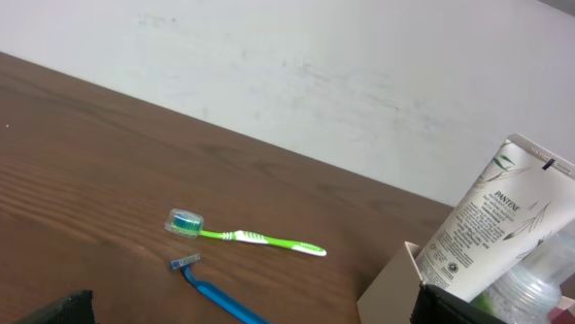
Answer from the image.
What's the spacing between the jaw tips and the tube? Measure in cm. around 23.0 centimetres
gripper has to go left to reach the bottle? no
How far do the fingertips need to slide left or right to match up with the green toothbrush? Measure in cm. left 6.4 centimetres
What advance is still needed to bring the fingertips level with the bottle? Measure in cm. around 11.3 centimetres
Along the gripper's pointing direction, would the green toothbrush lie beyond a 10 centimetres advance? yes
